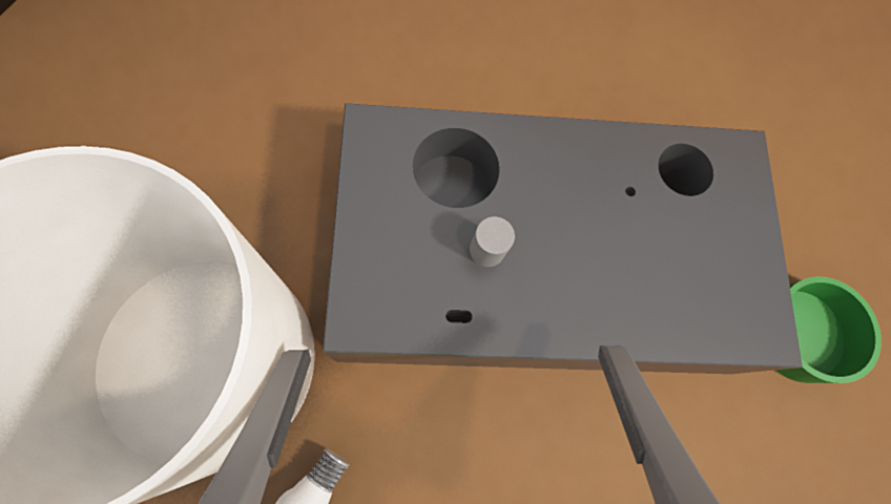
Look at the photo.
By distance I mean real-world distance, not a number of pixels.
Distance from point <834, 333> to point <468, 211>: 7.3 in
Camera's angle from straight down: 17°
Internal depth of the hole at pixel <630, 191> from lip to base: 0.2 in
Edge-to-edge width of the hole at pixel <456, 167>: 1.4 in
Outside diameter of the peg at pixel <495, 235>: 0.5 in
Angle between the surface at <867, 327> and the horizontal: 88°
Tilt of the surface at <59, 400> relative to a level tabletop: 89°
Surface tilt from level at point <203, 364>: 0°
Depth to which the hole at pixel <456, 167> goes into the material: 1.0 in
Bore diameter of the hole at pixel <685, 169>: 0.9 in
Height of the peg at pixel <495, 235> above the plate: 0.7 in
